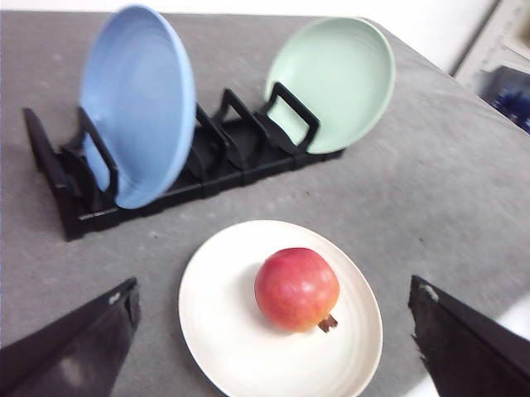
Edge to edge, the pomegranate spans 8.3 centimetres.
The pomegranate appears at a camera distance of 33.9 centimetres.
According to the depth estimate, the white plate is 35.0 centimetres from the camera.
